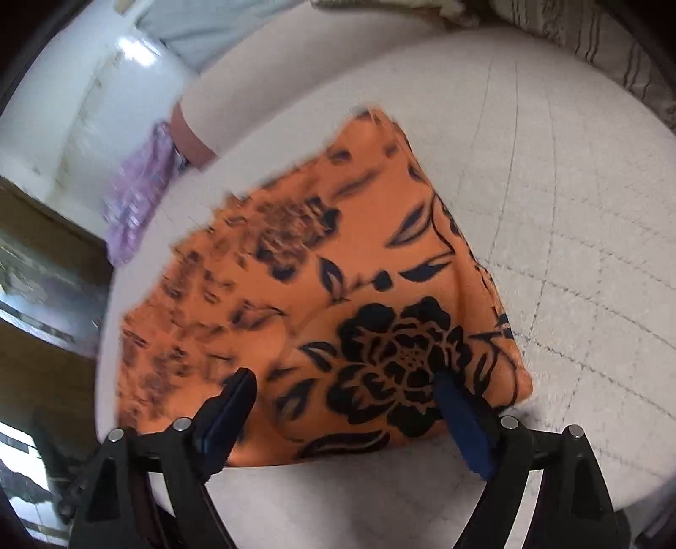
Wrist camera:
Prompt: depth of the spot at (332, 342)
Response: 134 mm

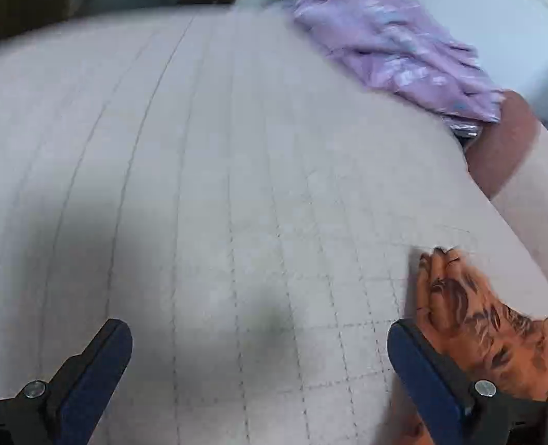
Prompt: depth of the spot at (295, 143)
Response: 298 mm

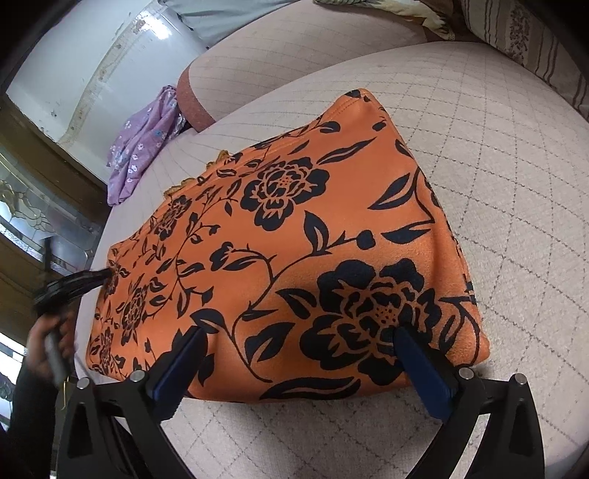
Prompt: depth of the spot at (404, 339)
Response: 88 mm

